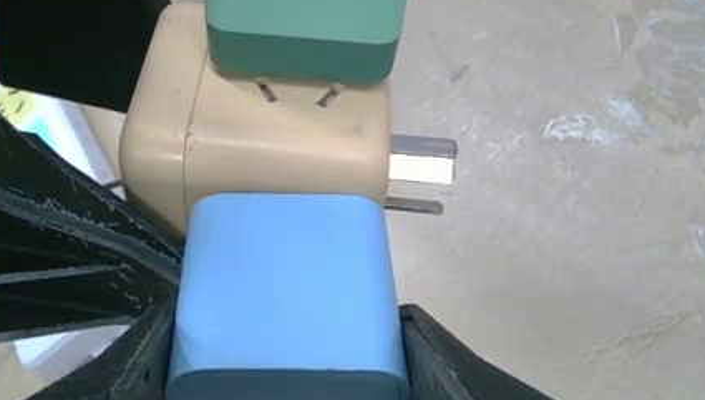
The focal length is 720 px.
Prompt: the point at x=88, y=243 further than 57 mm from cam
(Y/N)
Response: Y

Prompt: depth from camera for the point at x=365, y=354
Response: It's roughly 121 mm from the lens.

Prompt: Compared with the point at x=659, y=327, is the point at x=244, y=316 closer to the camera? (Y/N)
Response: Y

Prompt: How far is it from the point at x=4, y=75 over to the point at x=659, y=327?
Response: Roughly 252 mm.

